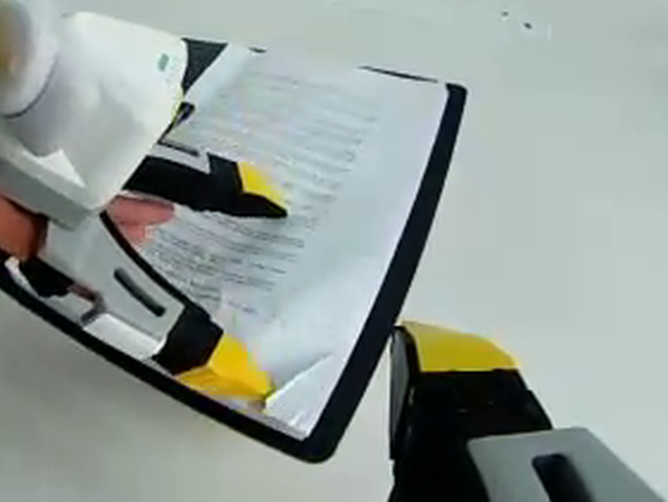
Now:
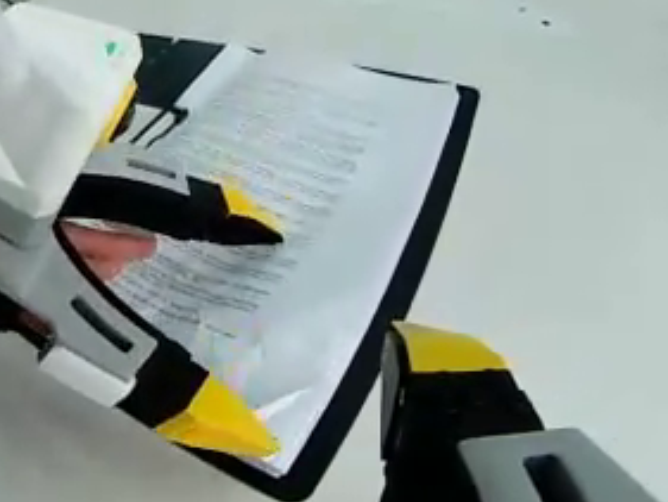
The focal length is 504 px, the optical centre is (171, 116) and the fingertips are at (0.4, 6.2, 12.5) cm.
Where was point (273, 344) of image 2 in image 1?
[291, 316]
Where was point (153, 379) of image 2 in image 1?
[181, 337]
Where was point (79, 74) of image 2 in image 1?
[139, 89]
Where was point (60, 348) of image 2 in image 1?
[103, 313]
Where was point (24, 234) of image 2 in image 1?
[78, 221]
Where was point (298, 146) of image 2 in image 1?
[302, 138]
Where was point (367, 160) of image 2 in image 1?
[366, 151]
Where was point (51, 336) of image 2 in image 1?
[95, 303]
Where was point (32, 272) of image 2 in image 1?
[80, 250]
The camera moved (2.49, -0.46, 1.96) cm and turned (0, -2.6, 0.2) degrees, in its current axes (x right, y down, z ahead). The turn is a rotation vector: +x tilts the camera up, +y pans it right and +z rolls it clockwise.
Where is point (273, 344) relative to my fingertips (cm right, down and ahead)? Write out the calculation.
Same point in image 1: (291, 316)
Lens distortion: large, but it has little effect on this depth
Without the rotation = (291, 316) rotated by (0, 2.6, -0.2) degrees = (316, 318)
Parallax in x = 316 − 273 = 43 px
Pixels from centre = 316 − 171 = 145 px
Depth = (focal length × move right − pixels from centre × move ahead) / parallax = (504 × 2.49 − 145 × 1.96) / 43 = (1254.96 − 284.2) / 43 = 970.76 / 43 = 22.6 cm
Right of the camera ≈ 5.0 cm
Down from the camera ≈ 11.1 cm
Offset = (right, down, depth) − fingertips = (5.0, 11.1, 22.6) − (0.4, 6.2, 12.5) = (4.6, 4.9, 10.1) cm
Is that point where the fingertips would close? no
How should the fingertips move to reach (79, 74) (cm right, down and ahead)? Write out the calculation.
Same point in image 1: (139, 89)
Lens distortion: small
Without the rotation = (139, 89) rotated by (0, 2.6, -0.2) degrees = (162, 89)
Parallax in x = 162 − 79 = 83 px
Pixels from centre = 162 − 171 = -9 px
Depth = (focal length × move right − pixels from centre × move ahead) / parallax = (504 × 2.49 − (-9) × 1.96) / 83 = (1254.96 − (-17.64)) / 83 = 1272.6 / 83 = 15.3 cm
Right of the camera = (x − centre x) × depth / focal length = (79 − 171) × 15.3 / 504 = -2.8 cm
Down from the camera = (y − centre y) × depth / focal length = (74 − 116) × 15.3 / 504 = -1.3 cm
Offset = (right, down, depth) − fingertips = (-2.8, -1.3, 15.3) − (0.4, 6.2, 12.5) = (-3.2, -7.5, 2.8) cm
Is that point where the fingertips would close? no
